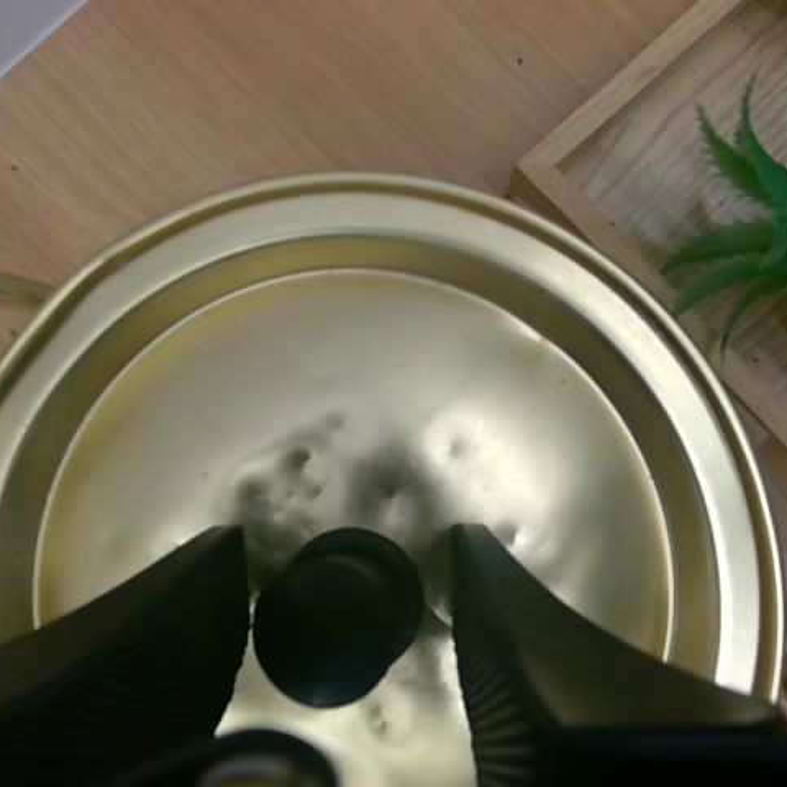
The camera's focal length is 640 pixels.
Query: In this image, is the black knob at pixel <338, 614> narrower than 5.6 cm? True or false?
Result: true
